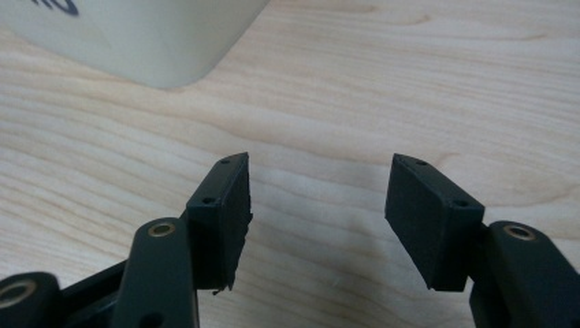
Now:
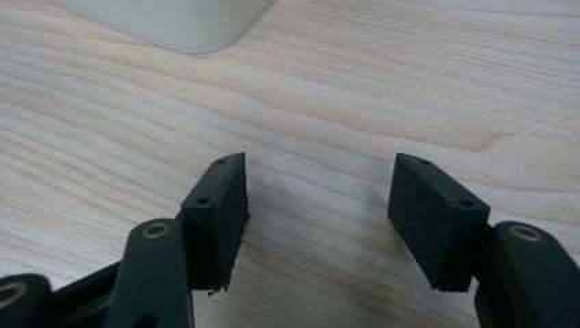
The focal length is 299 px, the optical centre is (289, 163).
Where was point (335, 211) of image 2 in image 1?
[297, 234]
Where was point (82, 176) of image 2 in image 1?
[61, 212]
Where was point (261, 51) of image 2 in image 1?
[230, 83]
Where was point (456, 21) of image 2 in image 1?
[410, 46]
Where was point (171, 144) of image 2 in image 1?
[145, 177]
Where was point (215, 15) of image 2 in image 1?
[182, 54]
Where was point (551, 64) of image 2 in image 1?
[496, 86]
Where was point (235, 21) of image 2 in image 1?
[204, 56]
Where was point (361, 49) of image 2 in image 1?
[323, 78]
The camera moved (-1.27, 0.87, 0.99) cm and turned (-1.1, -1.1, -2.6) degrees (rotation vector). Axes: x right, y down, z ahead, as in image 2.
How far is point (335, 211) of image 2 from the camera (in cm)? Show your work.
In image 1: (297, 234)
Lens distortion: small
With the camera's turn undone = (297, 234) rotated by (1.1, 1.1, 2.6) degrees = (300, 228)
Disparity in x = 300 - 335 = -35 px
Pixels from centre = 300 - 289 = 11 px
Depth = (focal length × move right - pixels from centre × move ahead) / disparity = (299 × (-1.27) - 11 × 0.99) / (-35) = (-379.73 - 10.89) / (-35) = -390.62 / (-35) = 11.2 cm
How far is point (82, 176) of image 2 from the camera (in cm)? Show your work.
In image 1: (61, 212)
Lens distortion: small
With the camera's turn undone = (61, 212) rotated by (1.1, 1.1, 2.6) degrees = (69, 195)
Disparity in y = 195 - 176 = 19 px
Pixels from centre = 195 - 163 = 32 px
Depth = (focal length × move down - pixels from centre × move ahead) / disparity = (299 × 0.87 - 32 × 0.99) / 19 = (260.13 - 31.68) / 19 = 228.45 / 19 = 12.0 cm
